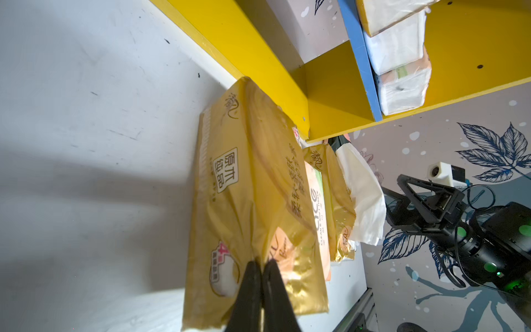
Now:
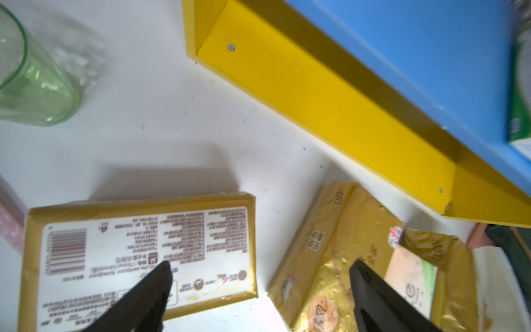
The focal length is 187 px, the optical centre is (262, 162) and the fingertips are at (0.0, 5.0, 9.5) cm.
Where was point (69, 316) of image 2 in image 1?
out of view
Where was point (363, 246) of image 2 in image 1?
[284, 145]
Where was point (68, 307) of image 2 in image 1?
out of view
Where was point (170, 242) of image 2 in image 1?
out of view
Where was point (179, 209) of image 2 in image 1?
out of view
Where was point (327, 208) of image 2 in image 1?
[221, 126]
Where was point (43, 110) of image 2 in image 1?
out of view
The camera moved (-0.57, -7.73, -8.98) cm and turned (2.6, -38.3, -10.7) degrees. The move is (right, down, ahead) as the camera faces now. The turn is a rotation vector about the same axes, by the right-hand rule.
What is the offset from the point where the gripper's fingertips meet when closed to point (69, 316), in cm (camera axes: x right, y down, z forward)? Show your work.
In image 1: out of view, so can't triangulate
Depth ≈ 11.9 cm
Right of the camera ≈ -12.3 cm
Down from the camera ≈ 9.3 cm
From the fingertips = (right, down, depth) - fingertips = (-12.3, 9.3, 11.9) - (0.0, 5.0, 9.5) = (-12.3, 4.3, 2.4) cm
Between the fingers? no
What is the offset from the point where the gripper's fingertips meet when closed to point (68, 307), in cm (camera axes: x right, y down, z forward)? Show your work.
In image 1: out of view, so can't triangulate
Depth ≈ 11.9 cm
Right of the camera ≈ -12.4 cm
Down from the camera ≈ 8.7 cm
From the fingertips = (right, down, depth) - fingertips = (-12.4, 8.7, 11.9) - (0.0, 5.0, 9.5) = (-12.4, 3.7, 2.4) cm
Between the fingers? no
